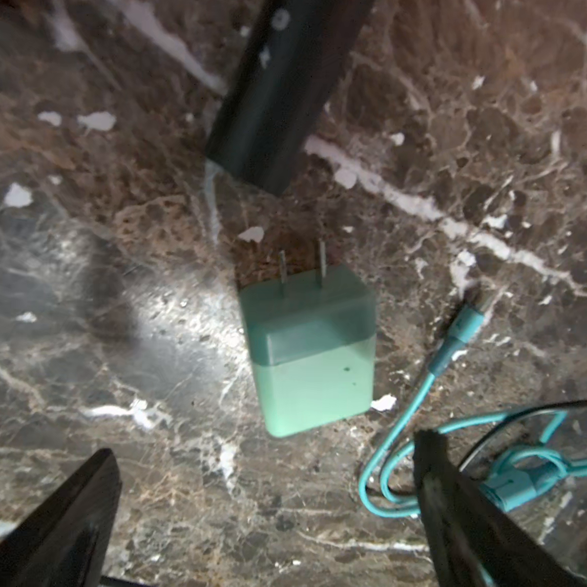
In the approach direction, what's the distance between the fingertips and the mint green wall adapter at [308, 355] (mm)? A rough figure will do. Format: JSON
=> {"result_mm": 21}
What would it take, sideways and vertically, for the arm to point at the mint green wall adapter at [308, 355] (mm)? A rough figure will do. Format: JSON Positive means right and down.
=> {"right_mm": 13, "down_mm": -19}
